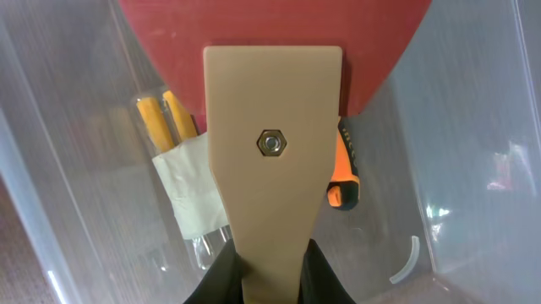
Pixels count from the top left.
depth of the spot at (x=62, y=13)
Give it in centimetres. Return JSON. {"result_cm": 16.6}
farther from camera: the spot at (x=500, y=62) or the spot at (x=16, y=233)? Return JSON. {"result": "spot at (x=500, y=62)"}
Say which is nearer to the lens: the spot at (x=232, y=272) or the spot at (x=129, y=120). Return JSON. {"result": "spot at (x=232, y=272)"}
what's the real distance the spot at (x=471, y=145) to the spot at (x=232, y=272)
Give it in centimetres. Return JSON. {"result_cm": 21.2}
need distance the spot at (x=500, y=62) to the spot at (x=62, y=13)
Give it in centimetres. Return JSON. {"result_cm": 30.2}
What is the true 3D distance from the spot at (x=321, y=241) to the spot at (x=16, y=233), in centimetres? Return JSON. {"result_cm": 19.9}
